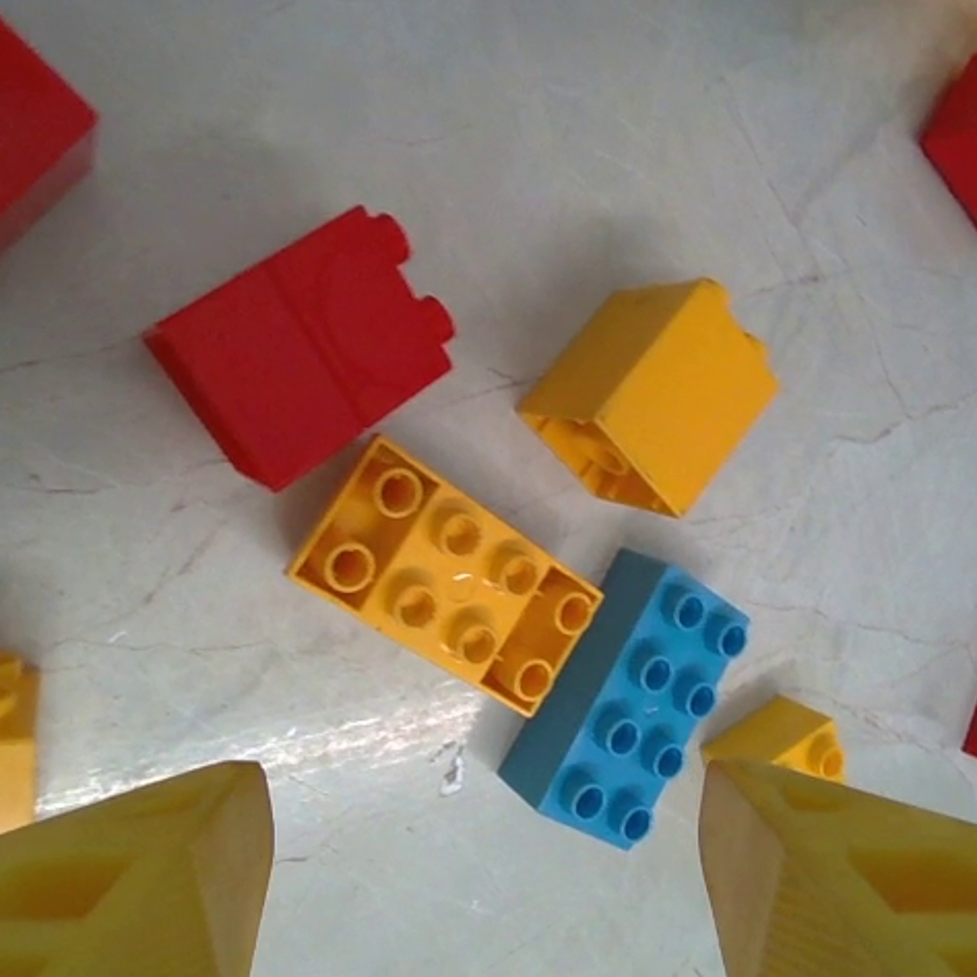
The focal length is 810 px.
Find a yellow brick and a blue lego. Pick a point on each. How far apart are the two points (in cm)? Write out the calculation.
Yellow brick: pixel (657, 391), depth ≈ 16.1 cm
Blue lego: pixel (597, 754), depth ≈ 18.4 cm
Gap in the image plane ≈ 8.0 cm
Depth gap = 18.4 - 16.1 = 2.3 cm
Distance = sqrt(gap in the image plane^2 + depth gap^2) = sqrt(8.0^2 + 2.3^2) = 8.3 cm
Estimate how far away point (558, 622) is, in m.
0.169
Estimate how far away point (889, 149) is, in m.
0.224
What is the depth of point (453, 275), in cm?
17.2
